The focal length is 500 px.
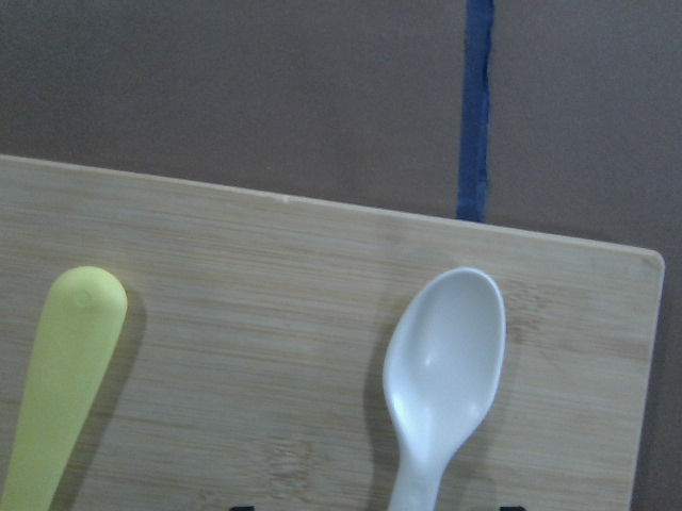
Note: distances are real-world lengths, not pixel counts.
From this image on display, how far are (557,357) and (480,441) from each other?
0.118 feet

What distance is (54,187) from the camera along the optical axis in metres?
0.15

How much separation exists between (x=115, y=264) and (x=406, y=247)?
0.294 ft

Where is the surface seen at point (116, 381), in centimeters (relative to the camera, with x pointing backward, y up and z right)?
(-15.2, -3.8, -6.9)

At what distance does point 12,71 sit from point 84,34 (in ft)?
0.09

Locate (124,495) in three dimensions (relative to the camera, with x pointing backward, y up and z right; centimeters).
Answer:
(-15.1, -7.3, -6.7)

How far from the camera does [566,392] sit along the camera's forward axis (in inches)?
6.11

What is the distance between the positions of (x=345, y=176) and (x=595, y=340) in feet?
0.31

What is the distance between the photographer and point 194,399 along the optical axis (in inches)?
6.00

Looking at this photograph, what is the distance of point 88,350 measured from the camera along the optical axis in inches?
5.65

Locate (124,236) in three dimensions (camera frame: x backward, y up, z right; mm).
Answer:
(-152, 7, -67)

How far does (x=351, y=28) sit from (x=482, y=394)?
126 millimetres

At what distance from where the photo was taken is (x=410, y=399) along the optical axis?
0.478ft

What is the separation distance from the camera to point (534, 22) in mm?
168

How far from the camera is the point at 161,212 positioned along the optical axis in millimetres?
152

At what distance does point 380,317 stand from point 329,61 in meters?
0.09

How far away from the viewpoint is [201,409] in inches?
6.00

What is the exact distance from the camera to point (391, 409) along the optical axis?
0.15 meters
